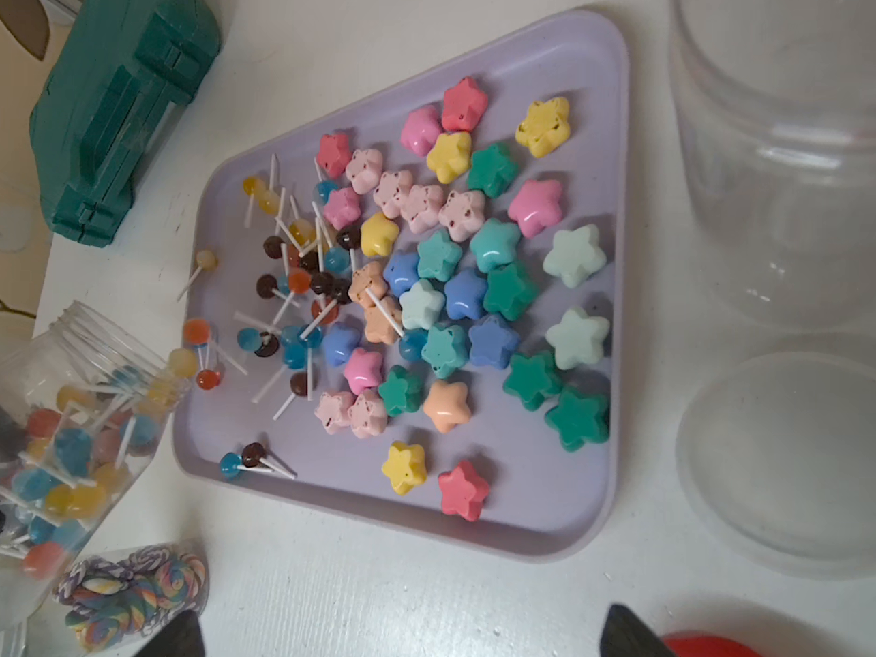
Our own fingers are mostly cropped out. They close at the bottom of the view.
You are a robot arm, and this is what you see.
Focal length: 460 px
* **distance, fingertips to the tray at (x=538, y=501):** 11.6 cm
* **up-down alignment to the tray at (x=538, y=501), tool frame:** 4.2 cm down
